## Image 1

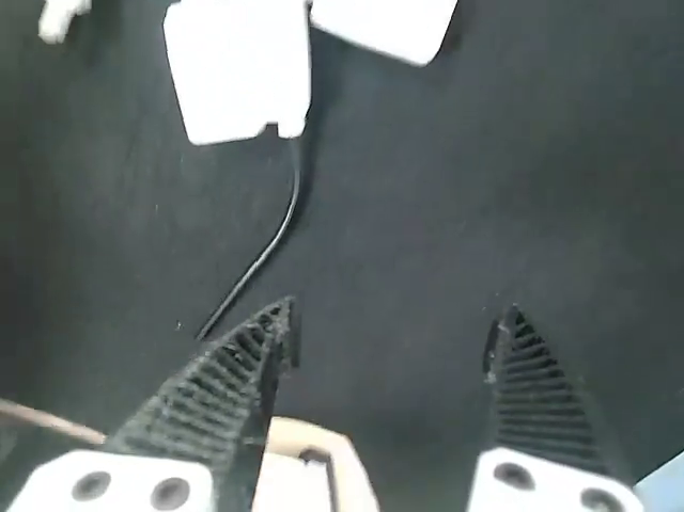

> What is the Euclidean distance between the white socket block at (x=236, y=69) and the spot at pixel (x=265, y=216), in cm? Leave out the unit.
6.7
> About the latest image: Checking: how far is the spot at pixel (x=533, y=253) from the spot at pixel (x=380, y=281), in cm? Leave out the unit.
7.4
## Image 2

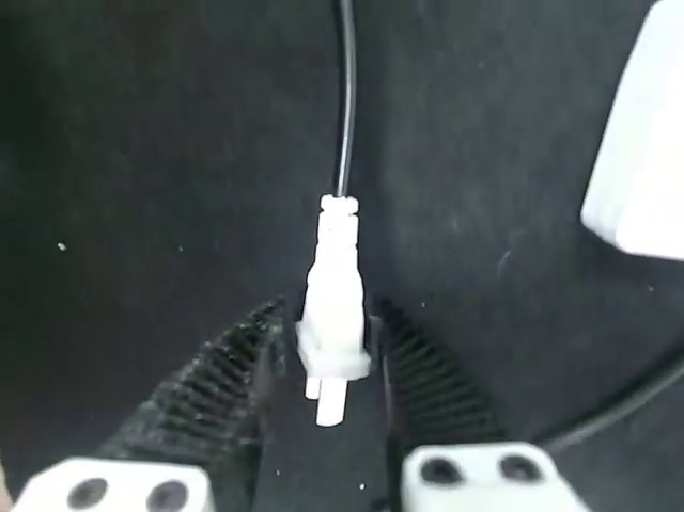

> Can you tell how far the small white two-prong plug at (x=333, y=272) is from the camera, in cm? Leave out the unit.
11.3
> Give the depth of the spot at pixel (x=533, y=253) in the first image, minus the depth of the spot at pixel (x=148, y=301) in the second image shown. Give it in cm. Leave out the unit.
10.0
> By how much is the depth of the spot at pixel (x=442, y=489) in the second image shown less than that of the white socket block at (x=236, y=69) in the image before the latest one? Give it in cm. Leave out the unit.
11.0
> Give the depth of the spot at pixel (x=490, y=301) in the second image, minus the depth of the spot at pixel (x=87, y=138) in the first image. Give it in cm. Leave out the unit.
-8.6
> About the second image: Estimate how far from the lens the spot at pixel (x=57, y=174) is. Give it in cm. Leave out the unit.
12.0
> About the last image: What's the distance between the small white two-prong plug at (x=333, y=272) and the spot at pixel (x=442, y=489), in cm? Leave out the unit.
5.3
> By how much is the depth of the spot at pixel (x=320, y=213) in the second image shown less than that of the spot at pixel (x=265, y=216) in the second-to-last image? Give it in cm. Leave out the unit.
10.5
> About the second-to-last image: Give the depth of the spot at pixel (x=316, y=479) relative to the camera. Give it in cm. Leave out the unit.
26.4
